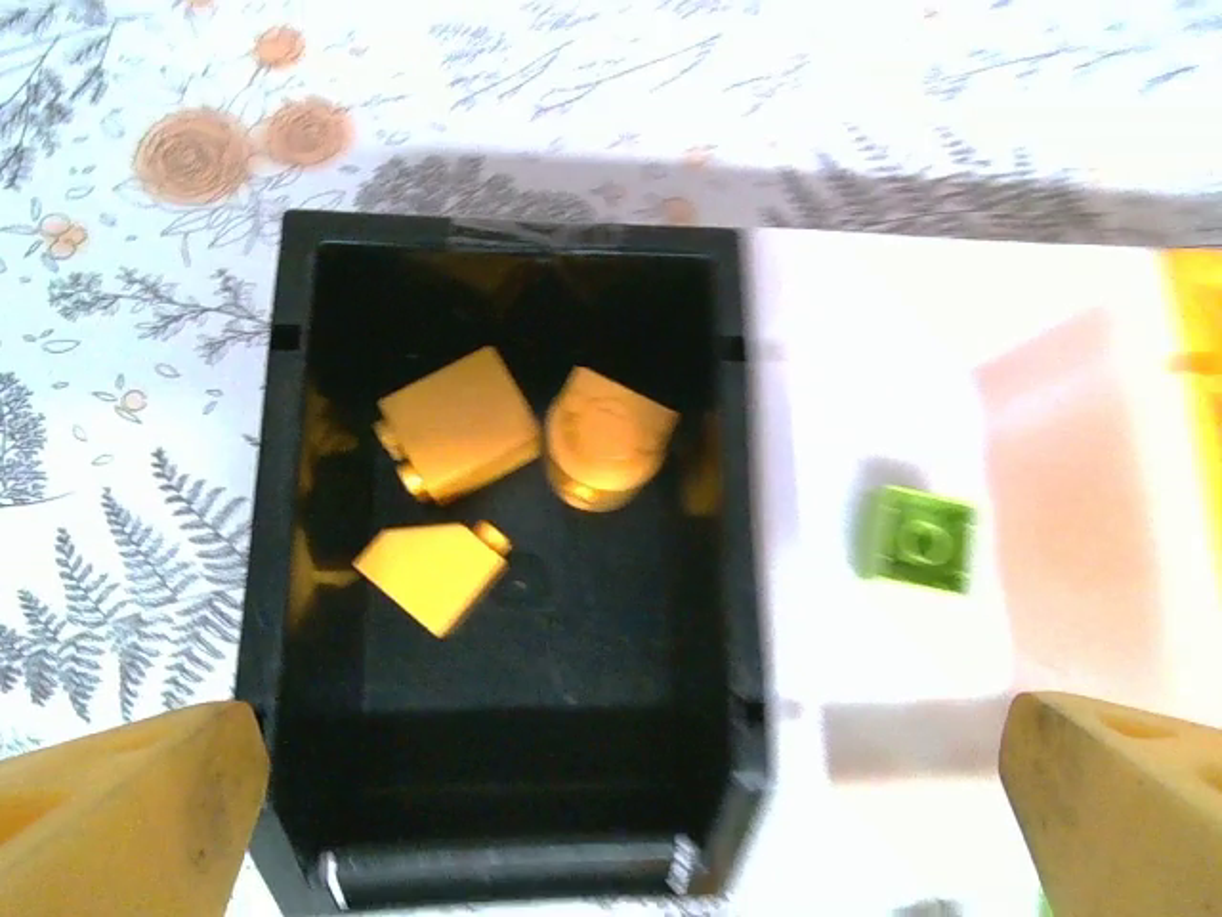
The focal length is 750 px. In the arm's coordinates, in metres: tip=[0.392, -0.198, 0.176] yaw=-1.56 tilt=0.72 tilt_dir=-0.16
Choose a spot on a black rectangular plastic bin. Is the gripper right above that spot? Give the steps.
Black rectangular plastic bin: at (569, 746)
Where the gripper would land: (563, 686)
Error right in the image: about 0.003 m
Error up in the image: about -0.018 m
Image right, in the arm's axes = (cos(yaw), sin(yaw)) = (cos(-1.56), sin(-1.56)) = (0.011, -1.000)
Image up, in the arm's axes = (-sin(yaw), cos(yaw)) = (1.000, 0.011)
Move = error right * image right + error up * image up = 0.003 * (0.011, -1.000) + (-0.018) * (1.000, 0.011) = (-0.018, -0.003) m
Target = tip + move = (0.392, -0.198) + (-0.018, -0.003) = (0.374, -0.201) m
Distance to move = sqrt((-0.018)^2 + (-0.003)^2) = 0.018 m
Lined up (within 0.02 m)? 0.018 < 0.02, so yes
